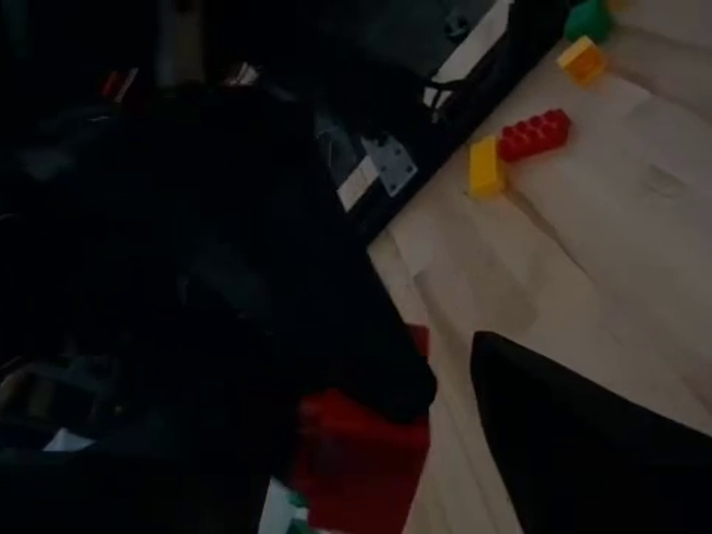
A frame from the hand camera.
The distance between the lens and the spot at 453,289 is 49.1 centimeters.
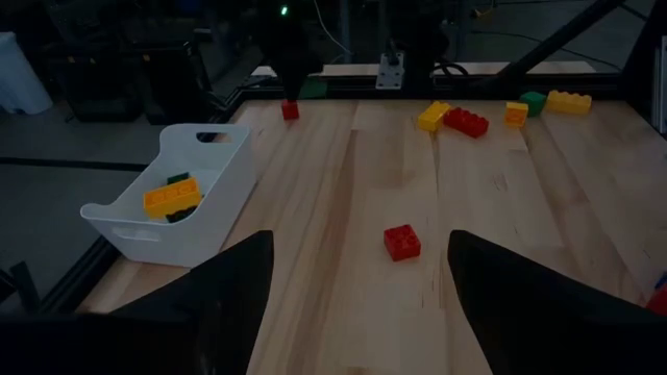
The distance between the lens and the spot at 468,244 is 9.5 centimeters.
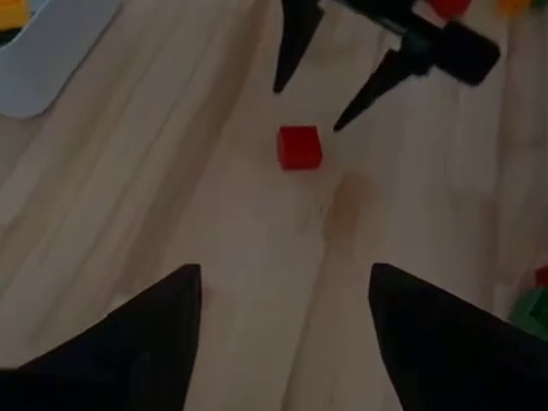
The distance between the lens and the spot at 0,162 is 33.0 centimeters.
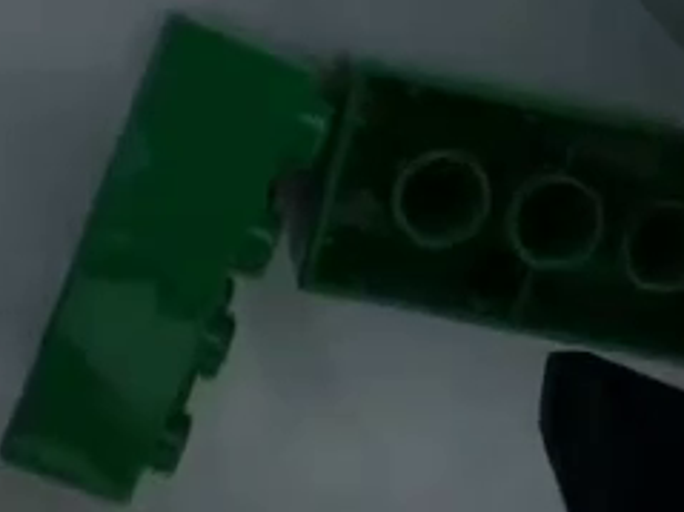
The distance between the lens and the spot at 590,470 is 10.3 centimeters.
